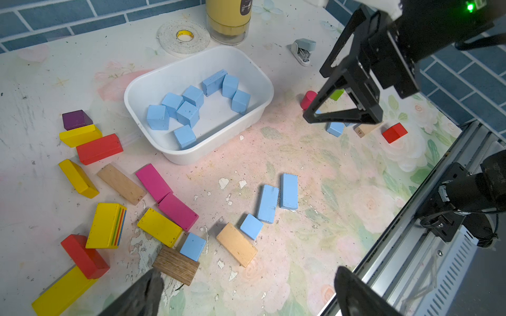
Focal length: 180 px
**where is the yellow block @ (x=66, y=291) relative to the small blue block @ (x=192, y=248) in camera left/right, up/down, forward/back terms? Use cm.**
left 15.1, down 3.6, back 3.7

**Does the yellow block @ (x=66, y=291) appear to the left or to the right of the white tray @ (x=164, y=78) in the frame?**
left

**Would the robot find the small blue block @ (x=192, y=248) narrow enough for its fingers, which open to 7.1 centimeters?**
yep

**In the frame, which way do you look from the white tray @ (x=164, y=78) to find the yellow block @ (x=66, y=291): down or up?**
down

